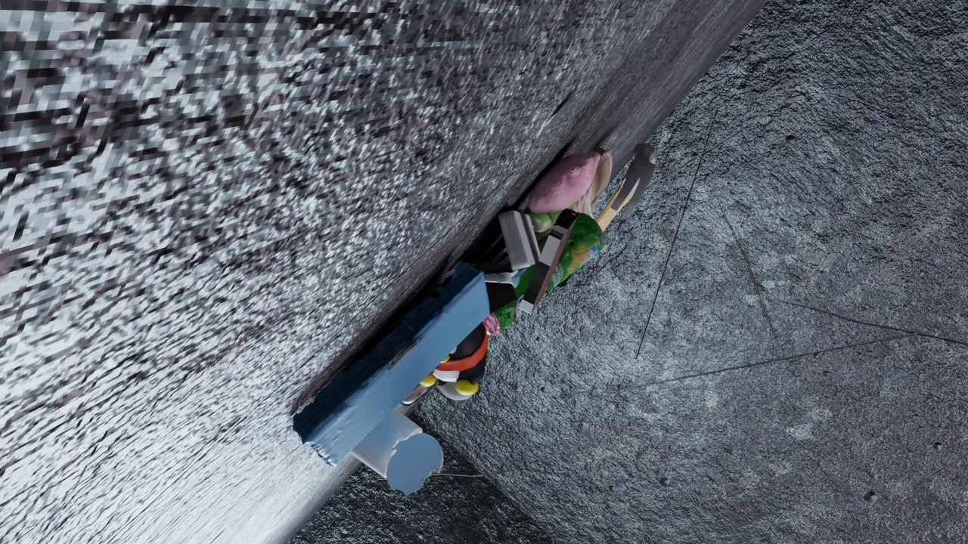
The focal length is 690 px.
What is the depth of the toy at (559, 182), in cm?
82.6
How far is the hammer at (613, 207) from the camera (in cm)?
122.4
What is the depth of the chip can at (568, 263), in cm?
99.0
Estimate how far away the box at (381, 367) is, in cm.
71.7
